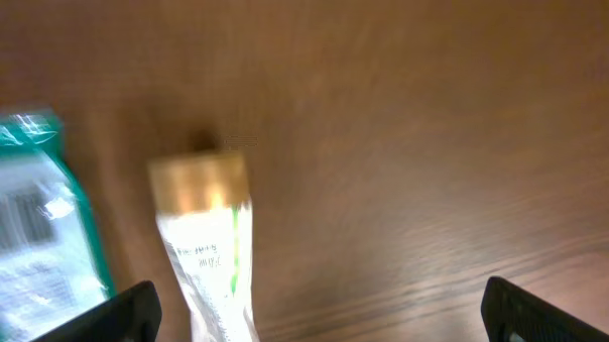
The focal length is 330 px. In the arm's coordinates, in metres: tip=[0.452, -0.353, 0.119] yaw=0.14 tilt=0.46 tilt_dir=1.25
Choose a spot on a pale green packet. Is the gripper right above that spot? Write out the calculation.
Pale green packet: at (54, 275)
Spot straight below the gripper: (282, 225)
Error right in the image ≈ -0.122 m
Error up in the image ≈ -0.020 m
Image right, in the arm's axes = (cos(yaw), sin(yaw)) = (cos(0.14), sin(0.14)) = (0.990, 0.140)
Image up, in the arm's axes = (-sin(yaw), cos(yaw)) = (-0.140, 0.990)
Move = error right × image right + error up × image up = -0.122 × (0.990, 0.140) + (-0.020) × (-0.140, 0.990) = (-0.118, -0.037) m
New position = tip + move = (0.452, -0.353) + (-0.118, -0.037) = (0.334, -0.390) m
Distance to move = √((-0.118)² + (-0.037)²) = 0.124 m
Lined up (within 0.02 m)? 0.124 ≥ 0.02, so no
